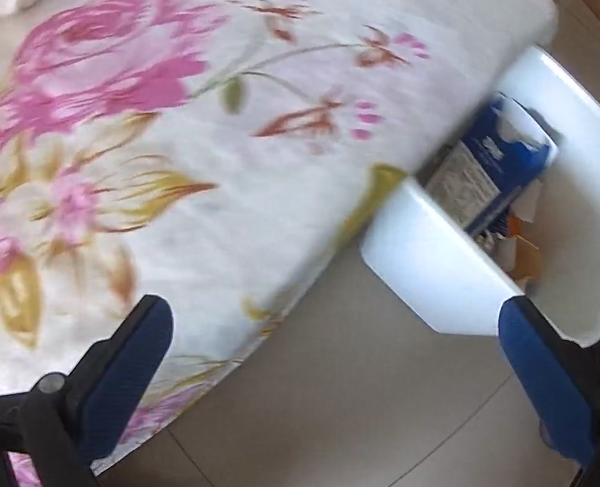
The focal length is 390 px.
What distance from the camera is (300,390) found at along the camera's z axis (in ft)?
1.489

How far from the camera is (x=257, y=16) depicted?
21.4 centimetres

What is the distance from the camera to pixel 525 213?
43.2cm

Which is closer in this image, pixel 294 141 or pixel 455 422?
pixel 294 141

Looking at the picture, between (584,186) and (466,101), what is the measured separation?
0.834 ft

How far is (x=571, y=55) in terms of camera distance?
2.055 feet

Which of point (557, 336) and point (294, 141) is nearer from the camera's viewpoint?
point (557, 336)

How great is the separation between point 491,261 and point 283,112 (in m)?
0.159

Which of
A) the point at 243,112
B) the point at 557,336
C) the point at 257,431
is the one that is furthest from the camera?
the point at 257,431

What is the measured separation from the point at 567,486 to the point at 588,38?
0.973m

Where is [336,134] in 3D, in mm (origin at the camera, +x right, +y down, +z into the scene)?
(18, -55, 192)

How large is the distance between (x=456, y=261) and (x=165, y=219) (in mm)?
195

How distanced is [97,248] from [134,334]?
0.102 m

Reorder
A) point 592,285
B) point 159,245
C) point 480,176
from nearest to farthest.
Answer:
point 159,245 → point 592,285 → point 480,176

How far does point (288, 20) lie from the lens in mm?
214

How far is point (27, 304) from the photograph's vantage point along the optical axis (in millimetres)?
162

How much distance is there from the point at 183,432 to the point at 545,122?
550 millimetres

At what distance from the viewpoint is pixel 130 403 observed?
83 millimetres

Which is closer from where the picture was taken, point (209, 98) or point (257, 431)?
point (209, 98)

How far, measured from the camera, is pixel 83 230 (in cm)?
17.3

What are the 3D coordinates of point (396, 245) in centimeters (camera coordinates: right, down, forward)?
(8.7, 0.2, 34.5)

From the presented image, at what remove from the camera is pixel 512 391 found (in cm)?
46.2

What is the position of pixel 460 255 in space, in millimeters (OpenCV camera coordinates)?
(109, 10, 251)
